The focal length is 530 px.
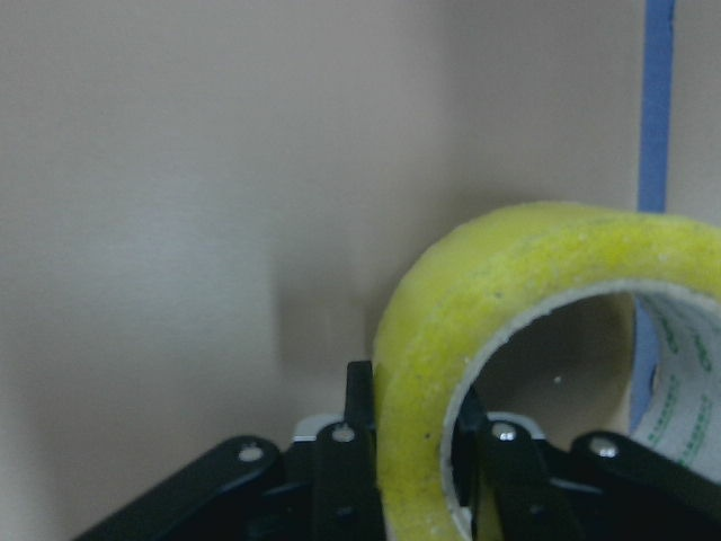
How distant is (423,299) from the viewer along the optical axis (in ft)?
0.416

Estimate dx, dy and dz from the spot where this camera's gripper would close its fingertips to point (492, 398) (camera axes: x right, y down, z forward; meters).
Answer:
(0.031, 0.007, 0.025)

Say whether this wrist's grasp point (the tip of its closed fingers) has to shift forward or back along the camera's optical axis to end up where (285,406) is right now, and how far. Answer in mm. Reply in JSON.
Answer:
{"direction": "forward", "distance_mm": 20}

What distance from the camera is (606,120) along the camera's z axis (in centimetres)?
17.1

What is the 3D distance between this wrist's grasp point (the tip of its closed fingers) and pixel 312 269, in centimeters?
5.0

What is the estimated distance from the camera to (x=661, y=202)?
178 millimetres

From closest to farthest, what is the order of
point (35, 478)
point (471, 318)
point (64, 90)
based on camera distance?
1. point (471, 318)
2. point (64, 90)
3. point (35, 478)

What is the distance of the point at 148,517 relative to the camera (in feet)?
0.289

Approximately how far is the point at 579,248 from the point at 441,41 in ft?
0.277

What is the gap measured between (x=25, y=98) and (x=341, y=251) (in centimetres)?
10.4

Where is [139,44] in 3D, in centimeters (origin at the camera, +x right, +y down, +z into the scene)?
(-6.8, -6.6, 15.4)

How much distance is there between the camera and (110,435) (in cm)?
17.6

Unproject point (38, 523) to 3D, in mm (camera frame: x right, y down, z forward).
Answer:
(-113, 87, 179)

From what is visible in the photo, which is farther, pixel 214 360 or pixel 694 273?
pixel 214 360

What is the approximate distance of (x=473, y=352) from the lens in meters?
0.118

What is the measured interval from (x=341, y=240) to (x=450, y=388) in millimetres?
68

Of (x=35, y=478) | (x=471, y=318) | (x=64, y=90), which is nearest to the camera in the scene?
(x=471, y=318)

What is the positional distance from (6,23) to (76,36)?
0.064 feet

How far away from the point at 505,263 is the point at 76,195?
12.9 cm

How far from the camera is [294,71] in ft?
0.523

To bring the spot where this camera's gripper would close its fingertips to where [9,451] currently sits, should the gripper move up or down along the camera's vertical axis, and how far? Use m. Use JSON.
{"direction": "down", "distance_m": 0.022}

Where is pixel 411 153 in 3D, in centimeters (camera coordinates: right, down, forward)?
(1.3, -3.6, 16.7)

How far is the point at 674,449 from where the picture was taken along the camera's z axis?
170 millimetres

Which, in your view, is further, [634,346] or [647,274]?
[634,346]

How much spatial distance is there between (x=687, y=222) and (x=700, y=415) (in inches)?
3.31

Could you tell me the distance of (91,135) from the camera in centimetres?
15.8

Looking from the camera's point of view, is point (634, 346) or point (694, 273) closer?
point (694, 273)
